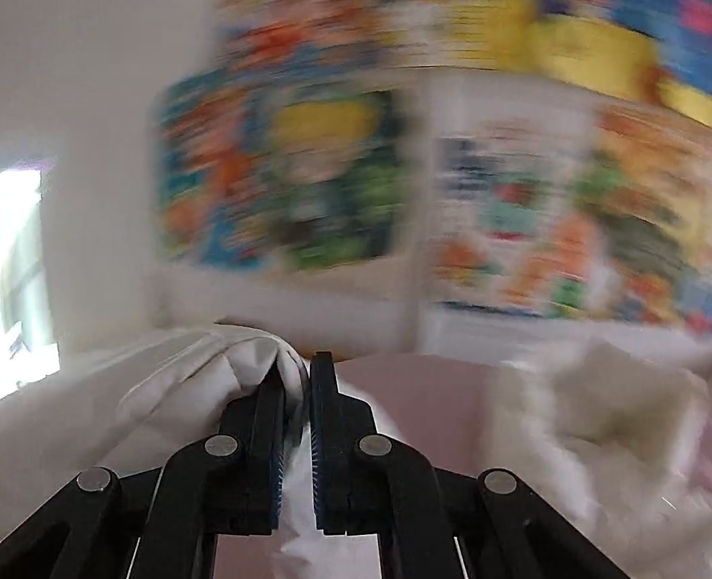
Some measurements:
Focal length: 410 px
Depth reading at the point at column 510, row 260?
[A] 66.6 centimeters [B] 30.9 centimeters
A
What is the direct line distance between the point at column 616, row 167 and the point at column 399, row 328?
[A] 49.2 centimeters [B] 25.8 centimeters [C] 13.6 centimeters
A
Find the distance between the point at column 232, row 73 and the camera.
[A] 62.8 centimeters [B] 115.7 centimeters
A
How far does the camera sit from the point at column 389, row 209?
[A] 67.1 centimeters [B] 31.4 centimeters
A
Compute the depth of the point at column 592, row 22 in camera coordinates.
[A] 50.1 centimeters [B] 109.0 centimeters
A
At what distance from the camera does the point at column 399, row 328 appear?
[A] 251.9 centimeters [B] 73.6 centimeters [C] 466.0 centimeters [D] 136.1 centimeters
B
